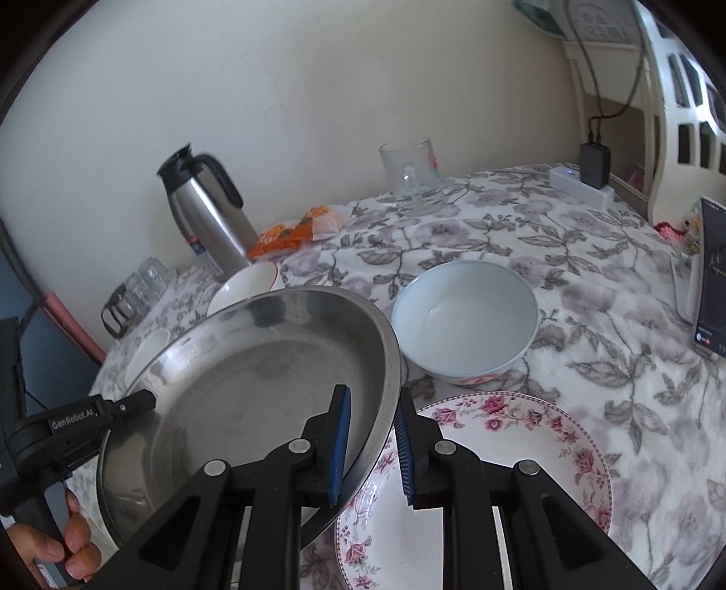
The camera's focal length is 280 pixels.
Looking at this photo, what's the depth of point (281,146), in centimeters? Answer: 47.7 cm
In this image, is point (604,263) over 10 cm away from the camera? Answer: yes
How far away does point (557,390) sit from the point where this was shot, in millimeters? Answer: 179 mm
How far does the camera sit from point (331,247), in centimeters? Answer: 41.9 cm
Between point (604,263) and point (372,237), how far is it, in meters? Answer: 0.320 m
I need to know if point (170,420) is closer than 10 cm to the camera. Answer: no
